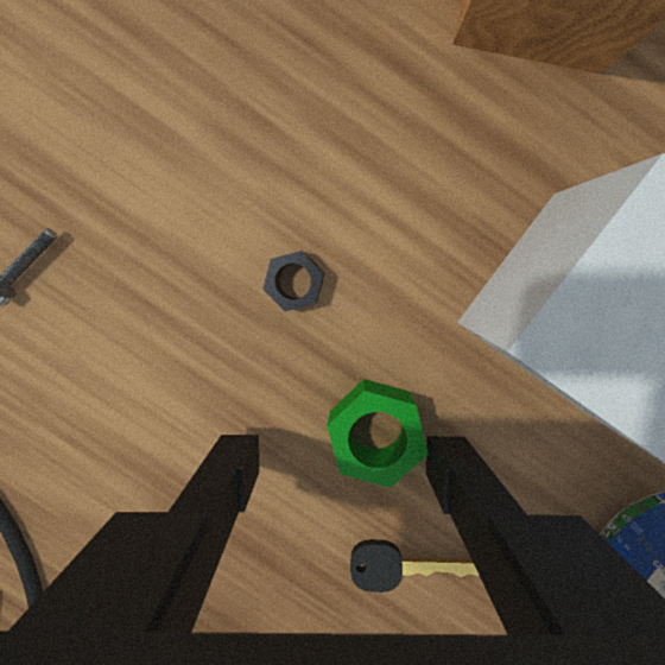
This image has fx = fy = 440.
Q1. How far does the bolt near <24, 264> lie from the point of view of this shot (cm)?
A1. 16.2cm

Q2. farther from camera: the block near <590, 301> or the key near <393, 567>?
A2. the key

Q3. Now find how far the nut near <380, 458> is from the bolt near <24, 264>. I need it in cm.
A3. 15.0cm

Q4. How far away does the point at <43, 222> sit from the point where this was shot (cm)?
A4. 16.6cm

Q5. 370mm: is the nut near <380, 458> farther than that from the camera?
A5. no

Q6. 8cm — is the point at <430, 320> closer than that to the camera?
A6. no

